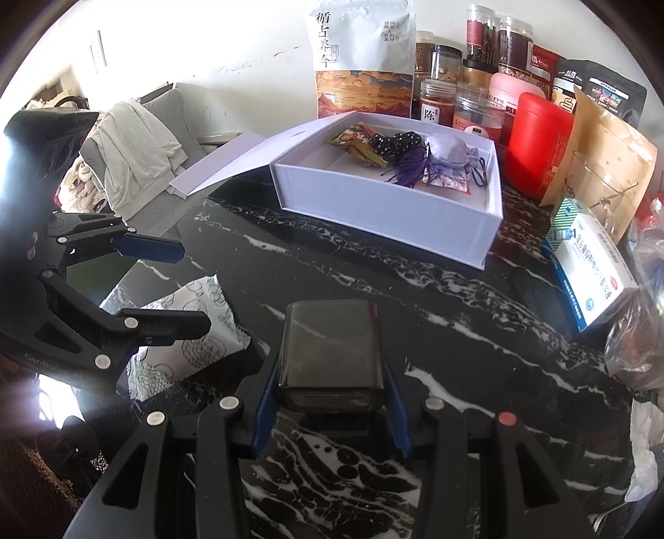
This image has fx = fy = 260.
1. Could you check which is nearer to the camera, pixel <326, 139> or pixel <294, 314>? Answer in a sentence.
Pixel <294, 314> is closer.
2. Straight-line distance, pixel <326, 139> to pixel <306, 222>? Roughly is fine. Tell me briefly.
Approximately 5 inches.
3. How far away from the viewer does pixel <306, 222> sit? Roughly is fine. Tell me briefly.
10 inches, roughly.
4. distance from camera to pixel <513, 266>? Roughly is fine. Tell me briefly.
Roughly 8 inches.
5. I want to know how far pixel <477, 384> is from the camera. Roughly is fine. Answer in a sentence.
I'd estimate 6 inches.
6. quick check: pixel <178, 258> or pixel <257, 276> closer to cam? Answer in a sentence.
That's pixel <178, 258>.
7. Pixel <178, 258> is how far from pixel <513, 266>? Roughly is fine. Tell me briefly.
approx 12 inches
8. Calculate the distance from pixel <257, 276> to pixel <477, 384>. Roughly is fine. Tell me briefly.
Around 8 inches.
